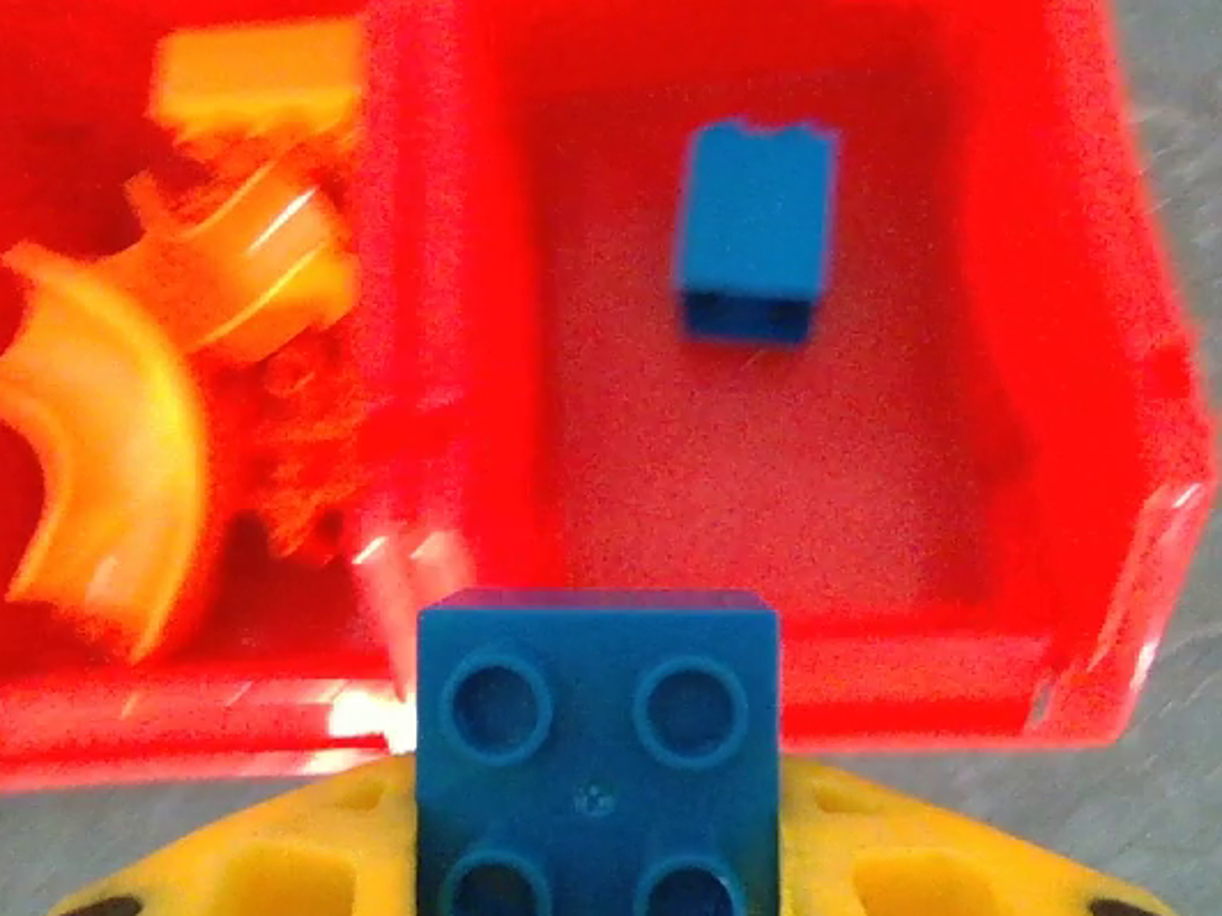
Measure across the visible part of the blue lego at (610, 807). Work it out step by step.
Actual span ≈ 3.0 cm
Edges: (417, 807), (776, 807)
Apparent span = 776 - 417 = 359 px
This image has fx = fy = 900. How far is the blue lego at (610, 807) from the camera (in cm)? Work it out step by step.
Depth = focal length * actual span / apparent span = 900 * 3.0 / 359 = 7.5 cm
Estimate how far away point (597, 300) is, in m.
0.228
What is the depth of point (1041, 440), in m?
0.168
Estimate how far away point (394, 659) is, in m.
0.156
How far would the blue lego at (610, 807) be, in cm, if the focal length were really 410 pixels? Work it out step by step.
Depth = focal length * actual span / apparent span = 410 * 3.0 / 359 = 3.4 cm
